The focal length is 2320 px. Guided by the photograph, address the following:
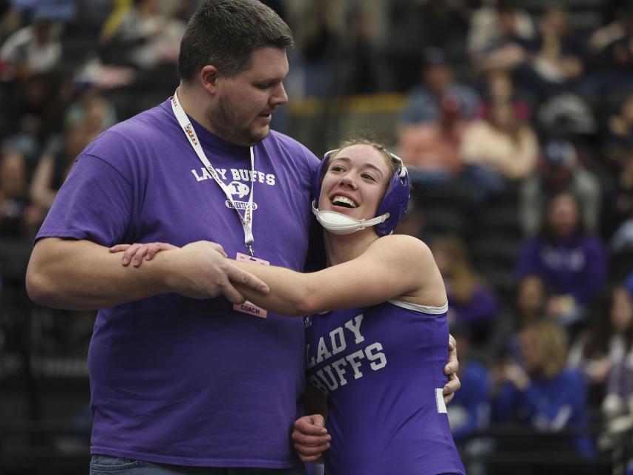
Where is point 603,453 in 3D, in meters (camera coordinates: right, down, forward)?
(1.76, 1.32, 14.22)

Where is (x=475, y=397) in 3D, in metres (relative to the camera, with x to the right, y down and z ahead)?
(1.05, 1.05, 15.26)

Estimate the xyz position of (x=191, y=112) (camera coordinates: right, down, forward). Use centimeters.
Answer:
(-39, -39, 719)

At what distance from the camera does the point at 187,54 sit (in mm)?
7111

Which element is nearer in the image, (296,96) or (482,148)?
(482,148)

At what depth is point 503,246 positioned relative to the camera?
20228 millimetres

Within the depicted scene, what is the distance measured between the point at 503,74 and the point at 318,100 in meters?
2.89

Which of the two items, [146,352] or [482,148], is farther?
[482,148]

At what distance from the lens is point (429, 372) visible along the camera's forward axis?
7.24 metres

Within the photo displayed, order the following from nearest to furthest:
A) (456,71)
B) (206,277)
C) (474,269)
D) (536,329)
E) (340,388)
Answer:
1. (206,277)
2. (340,388)
3. (536,329)
4. (474,269)
5. (456,71)

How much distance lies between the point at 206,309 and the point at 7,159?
13.2 meters

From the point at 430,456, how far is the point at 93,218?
4.22 ft

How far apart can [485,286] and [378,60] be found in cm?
805

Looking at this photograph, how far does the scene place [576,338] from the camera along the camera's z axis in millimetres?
17836

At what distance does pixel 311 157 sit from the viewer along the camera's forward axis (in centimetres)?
800

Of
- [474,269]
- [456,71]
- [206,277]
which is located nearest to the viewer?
[206,277]

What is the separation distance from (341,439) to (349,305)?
0.52 metres

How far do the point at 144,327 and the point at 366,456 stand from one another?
33.1 inches

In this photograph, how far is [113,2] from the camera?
26963mm

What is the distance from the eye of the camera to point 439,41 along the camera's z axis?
85.9 feet

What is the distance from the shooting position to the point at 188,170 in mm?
6939

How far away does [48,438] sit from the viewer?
608 inches

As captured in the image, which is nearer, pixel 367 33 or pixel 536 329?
pixel 536 329
